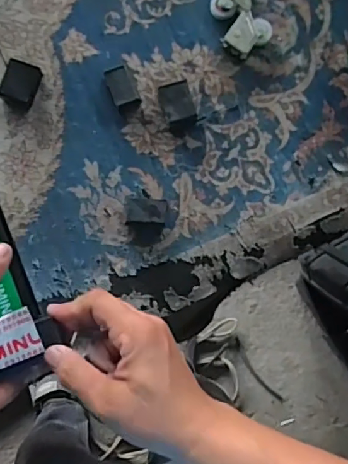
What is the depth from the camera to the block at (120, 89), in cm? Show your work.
Opposite edges: (111, 68), (129, 111)
Physical size across the view ≈ 5.0 cm
Apparent size = √((129 − 111)² + (111 − 68)²) = 47 px
Focal length ≈ 500 px
Depth = focal length × physical size / apparent size = 500 × 5.0 / 47 = 53.2 cm
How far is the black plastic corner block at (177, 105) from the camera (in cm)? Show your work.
Opposite edges: (170, 83), (185, 128)
Physical size across the view ≈ 5.1 cm
Apparent size = √((185 − 170)² + (128 − 83)²) = 47 px
Depth = focal length × physical size / apparent size = 500 × 5.1 / 47 = 54.3 cm
